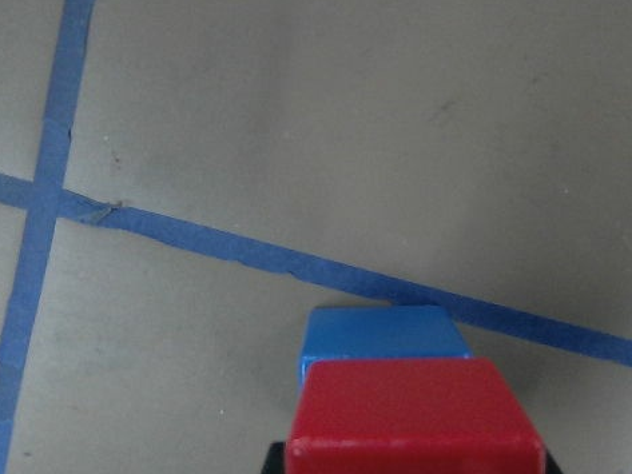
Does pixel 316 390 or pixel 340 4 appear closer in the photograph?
pixel 316 390

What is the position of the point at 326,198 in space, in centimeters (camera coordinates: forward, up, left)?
(21.5, 1.3, -0.4)

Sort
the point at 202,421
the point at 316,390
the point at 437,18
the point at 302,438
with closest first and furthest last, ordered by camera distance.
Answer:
the point at 302,438
the point at 316,390
the point at 437,18
the point at 202,421

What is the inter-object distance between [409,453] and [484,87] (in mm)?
133

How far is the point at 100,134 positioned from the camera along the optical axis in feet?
0.706

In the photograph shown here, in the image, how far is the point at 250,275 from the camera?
0.724 ft

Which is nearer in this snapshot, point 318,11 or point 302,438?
point 302,438

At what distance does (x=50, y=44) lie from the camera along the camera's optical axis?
0.211 metres

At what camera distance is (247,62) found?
21.0 cm

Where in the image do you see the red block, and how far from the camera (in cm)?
(417,450), 12.1 cm

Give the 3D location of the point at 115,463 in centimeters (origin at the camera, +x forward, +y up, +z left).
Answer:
(23.4, -8.4, 7.4)

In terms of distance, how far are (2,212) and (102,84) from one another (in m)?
0.057

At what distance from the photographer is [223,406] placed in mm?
229

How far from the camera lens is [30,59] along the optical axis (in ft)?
0.697

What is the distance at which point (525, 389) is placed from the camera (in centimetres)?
22.3

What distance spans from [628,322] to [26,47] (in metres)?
0.228

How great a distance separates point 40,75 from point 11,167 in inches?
1.29

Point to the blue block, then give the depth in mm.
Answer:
(384,334), 190 mm

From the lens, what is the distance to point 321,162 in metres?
0.214
